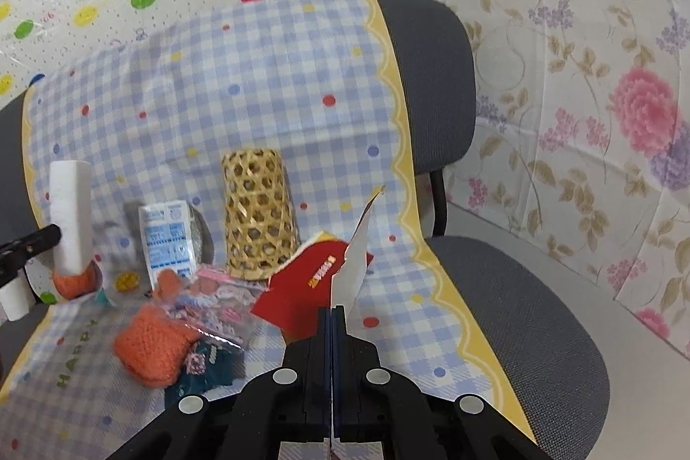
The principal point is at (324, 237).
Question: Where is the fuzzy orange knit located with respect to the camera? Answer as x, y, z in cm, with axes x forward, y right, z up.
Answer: (20.3, -14.7, -8.8)

